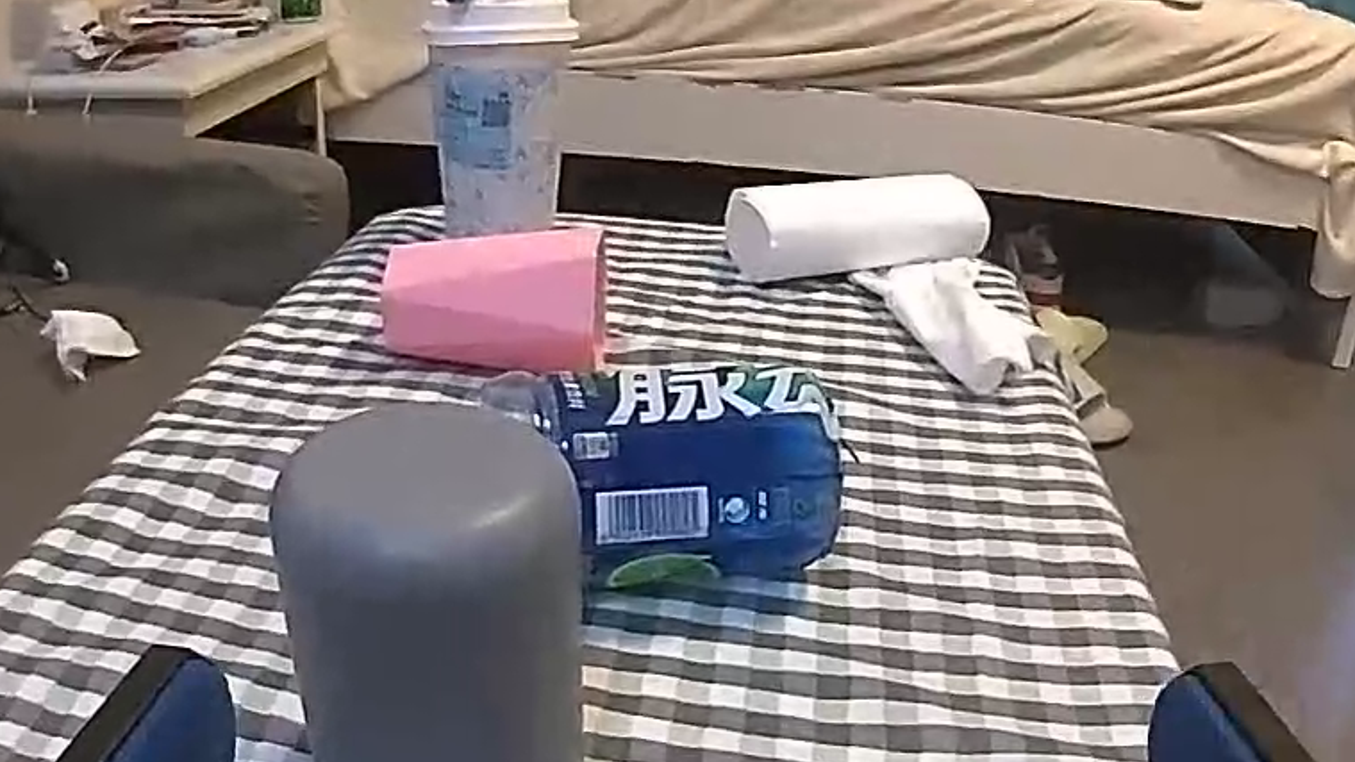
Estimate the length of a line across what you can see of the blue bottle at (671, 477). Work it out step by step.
Physical span ~ 6.1 cm
Edges: (664, 365), (676, 557)
Apparent span = sqrt((676 - 664)**2 + (557 - 365)**2) = 192 px
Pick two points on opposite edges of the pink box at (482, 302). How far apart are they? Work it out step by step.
Physical span ~ 9.8 cm
Edges: (381, 305), (603, 300)
Apparent span = sqrt((603 - 381)**2 + (305 - 300)**2) = 222 px
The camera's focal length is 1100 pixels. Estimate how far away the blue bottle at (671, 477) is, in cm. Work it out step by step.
Depth = focal length * physical span / apparent span = 1100 * 6.1 / 192 = 34.9 cm
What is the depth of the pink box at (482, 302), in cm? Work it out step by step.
Depth = focal length * physical span / apparent span = 1100 * 9.8 / 222 = 48.6 cm
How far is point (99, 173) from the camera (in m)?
1.019
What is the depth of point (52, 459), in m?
0.740
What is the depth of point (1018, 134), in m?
1.665
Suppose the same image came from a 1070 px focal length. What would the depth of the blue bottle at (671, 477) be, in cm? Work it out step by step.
Depth = focal length * physical span / apparent span = 1070 * 6.1 / 192 = 34.0 cm
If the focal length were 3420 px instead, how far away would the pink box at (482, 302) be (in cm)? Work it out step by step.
Depth = focal length * physical span / apparent span = 3420 * 9.8 / 222 = 151.0 cm
